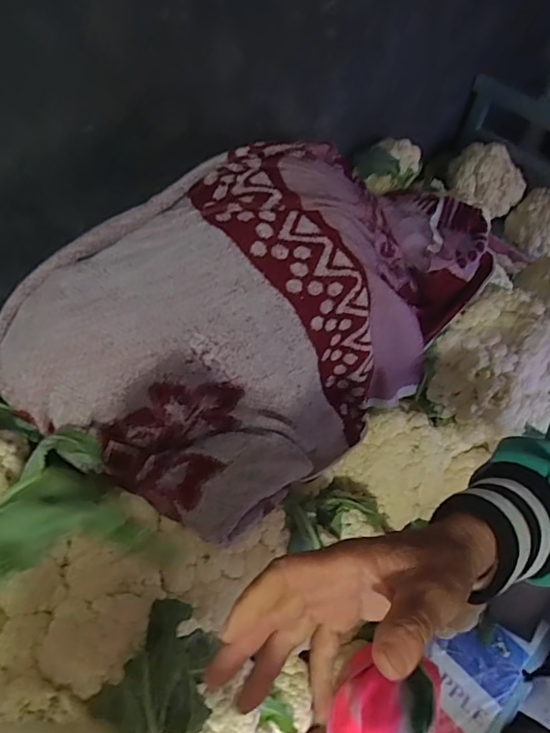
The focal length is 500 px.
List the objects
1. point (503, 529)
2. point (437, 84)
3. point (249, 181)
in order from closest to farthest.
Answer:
point (503, 529)
point (249, 181)
point (437, 84)

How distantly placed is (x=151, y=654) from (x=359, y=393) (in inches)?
14.38

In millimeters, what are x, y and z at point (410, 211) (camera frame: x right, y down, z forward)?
(190, -215, 718)

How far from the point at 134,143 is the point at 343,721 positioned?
0.694 metres

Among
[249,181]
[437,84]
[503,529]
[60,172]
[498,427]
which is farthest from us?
[437,84]

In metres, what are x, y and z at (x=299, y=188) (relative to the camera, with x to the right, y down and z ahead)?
(0.024, -0.174, 0.513)

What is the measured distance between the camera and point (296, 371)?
1.724ft

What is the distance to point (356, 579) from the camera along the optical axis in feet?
0.825

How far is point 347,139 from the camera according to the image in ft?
3.376

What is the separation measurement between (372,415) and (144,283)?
39.0 cm

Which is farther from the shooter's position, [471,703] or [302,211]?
[471,703]

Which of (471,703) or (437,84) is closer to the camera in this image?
(471,703)

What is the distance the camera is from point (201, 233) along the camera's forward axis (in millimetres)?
483

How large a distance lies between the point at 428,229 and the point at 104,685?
0.634 meters

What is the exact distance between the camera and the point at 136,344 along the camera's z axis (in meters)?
0.441

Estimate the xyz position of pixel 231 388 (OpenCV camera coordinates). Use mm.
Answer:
(-42, 22, 498)

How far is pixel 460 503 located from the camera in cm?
30.9

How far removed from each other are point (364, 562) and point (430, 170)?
106.3cm

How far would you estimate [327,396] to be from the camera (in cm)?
59.7

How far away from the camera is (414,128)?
120.3 cm

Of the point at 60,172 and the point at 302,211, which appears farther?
the point at 60,172

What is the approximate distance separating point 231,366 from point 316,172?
21.9 centimetres

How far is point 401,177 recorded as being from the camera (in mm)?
986
